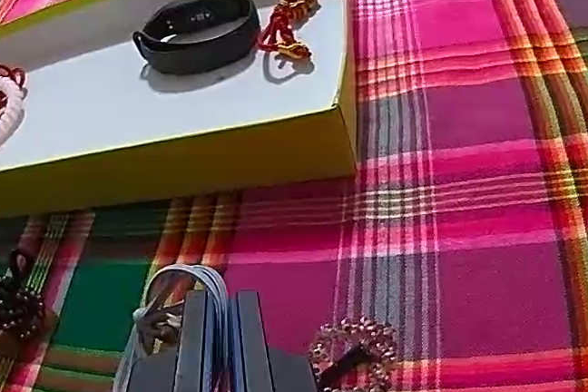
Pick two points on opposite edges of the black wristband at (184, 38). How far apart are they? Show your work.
Real size: about 6.2 cm
Endpoints: (138, 49), (259, 22)
Size in pixels = sqrt((259 - 138)^2 + (49 - 22)^2) = 124 px
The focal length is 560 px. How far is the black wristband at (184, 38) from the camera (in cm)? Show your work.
Depth = focal length * real size / size in pixels = 560 * 6.2 / 124 = 28.0 cm
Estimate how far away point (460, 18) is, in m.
0.233
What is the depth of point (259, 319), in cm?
10.7
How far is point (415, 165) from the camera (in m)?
0.190
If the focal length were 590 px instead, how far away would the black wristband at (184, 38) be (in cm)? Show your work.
Depth = focal length * real size / size in pixels = 590 * 6.2 / 124 = 29.5 cm
